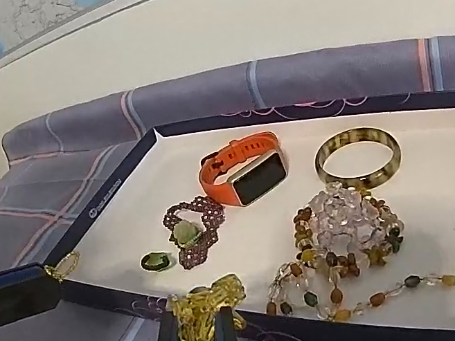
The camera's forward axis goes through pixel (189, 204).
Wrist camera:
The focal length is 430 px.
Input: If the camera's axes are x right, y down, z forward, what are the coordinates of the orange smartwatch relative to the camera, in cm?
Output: [3.5, -2.3, 29.1]
